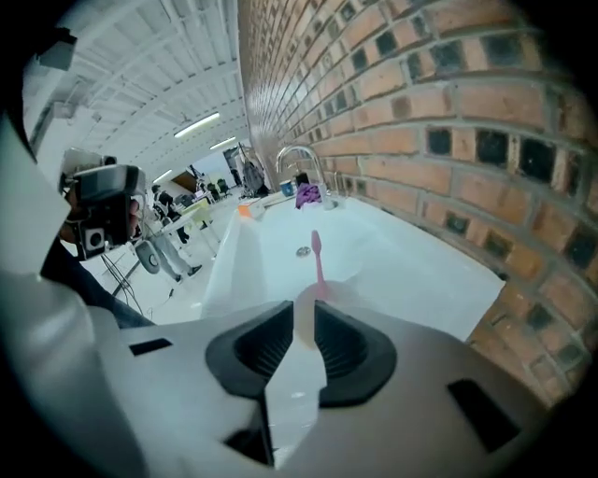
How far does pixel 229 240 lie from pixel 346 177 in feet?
1.624

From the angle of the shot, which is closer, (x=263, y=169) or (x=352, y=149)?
(x=352, y=149)

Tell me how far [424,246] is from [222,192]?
21.315ft

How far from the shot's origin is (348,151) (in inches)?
14.38

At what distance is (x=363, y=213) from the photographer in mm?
400

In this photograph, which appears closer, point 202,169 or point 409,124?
point 409,124

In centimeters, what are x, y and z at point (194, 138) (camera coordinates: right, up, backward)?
(-366.9, 335.6, -361.3)

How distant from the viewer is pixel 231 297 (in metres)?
0.303

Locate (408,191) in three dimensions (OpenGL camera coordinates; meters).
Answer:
(0.219, 0.089, -0.240)

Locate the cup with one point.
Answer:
[318,297]

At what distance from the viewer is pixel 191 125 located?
2.390 metres

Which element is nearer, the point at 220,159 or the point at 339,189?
the point at 339,189

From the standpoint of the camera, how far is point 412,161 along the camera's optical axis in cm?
20.1

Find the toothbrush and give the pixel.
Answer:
(318, 260)

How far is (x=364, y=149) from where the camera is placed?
11.87 inches

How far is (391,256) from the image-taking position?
26.7cm

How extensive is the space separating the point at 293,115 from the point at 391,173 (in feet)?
1.946

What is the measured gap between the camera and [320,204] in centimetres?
58.6

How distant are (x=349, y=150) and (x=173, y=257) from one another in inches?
95.43
